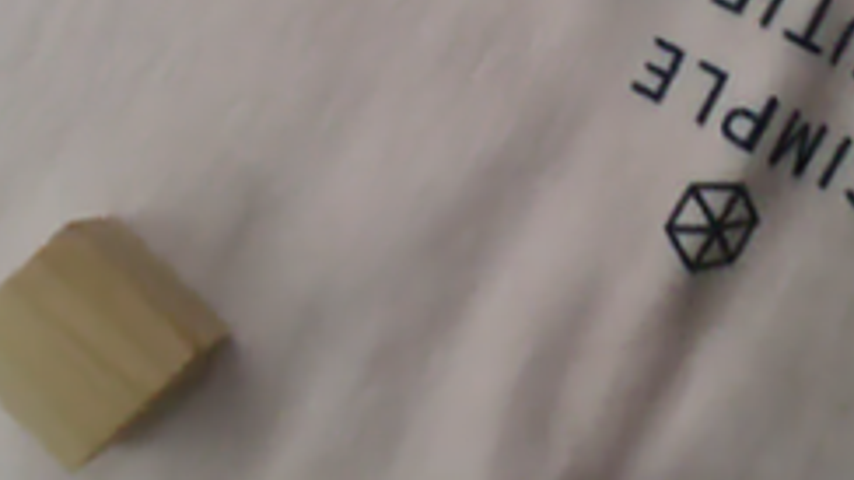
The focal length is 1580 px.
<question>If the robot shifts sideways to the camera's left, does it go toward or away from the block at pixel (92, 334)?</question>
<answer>toward</answer>
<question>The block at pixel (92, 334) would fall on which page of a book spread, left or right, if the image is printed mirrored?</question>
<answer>right</answer>
